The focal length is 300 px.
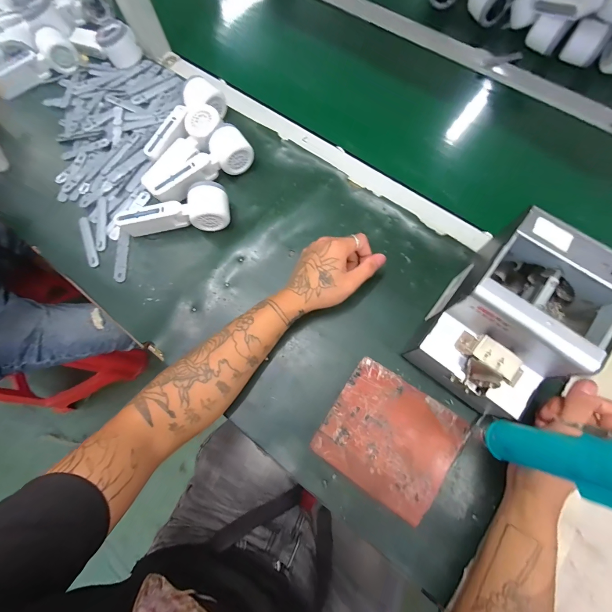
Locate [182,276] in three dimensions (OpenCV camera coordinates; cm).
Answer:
(-19.1, -4.5, 46.4)

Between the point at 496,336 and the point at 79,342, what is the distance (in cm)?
75.3

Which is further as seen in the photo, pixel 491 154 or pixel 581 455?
pixel 491 154

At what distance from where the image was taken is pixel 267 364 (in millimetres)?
422

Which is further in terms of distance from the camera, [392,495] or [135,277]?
[135,277]

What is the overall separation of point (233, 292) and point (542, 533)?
17.78 inches

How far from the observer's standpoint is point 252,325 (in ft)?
1.240

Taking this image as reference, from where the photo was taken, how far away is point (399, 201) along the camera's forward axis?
0.478 meters

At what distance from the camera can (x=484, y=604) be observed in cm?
30.1

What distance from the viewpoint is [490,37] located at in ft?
2.034

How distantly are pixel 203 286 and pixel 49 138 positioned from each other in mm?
424

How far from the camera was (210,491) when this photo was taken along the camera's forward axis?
0.484 meters

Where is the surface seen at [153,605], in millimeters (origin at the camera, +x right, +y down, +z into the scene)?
(-133, 261, 262)

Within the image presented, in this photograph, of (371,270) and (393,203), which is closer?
(371,270)

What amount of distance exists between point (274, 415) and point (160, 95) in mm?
592

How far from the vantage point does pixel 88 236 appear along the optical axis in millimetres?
478

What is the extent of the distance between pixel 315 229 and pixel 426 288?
0.190m

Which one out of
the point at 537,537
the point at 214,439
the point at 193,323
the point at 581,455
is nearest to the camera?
the point at 581,455

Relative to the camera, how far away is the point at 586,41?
0.536 meters

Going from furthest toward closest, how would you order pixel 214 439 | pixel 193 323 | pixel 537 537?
1. pixel 214 439
2. pixel 193 323
3. pixel 537 537

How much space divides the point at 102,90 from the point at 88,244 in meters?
0.306

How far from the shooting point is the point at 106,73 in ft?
1.900

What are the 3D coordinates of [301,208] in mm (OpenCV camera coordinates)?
(-7, -157, 484)
